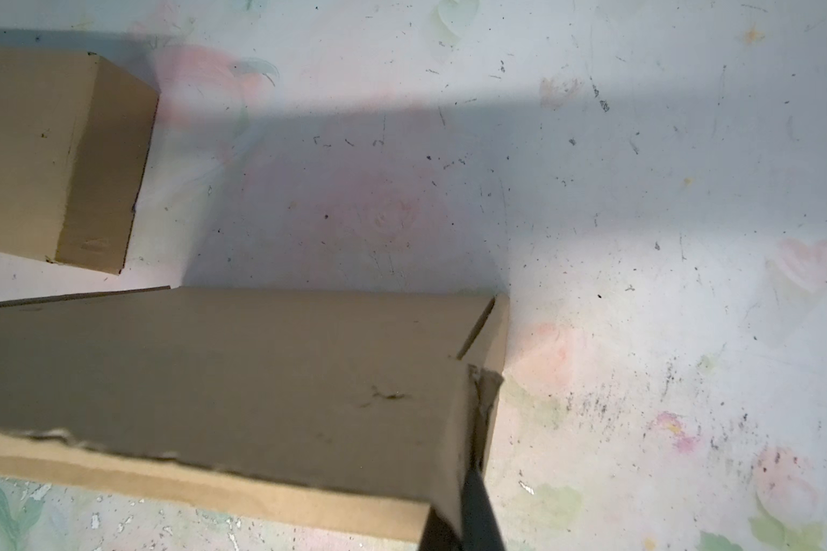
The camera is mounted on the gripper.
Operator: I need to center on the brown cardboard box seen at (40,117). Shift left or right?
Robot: left
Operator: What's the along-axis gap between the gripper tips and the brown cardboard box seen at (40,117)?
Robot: 10.4 in
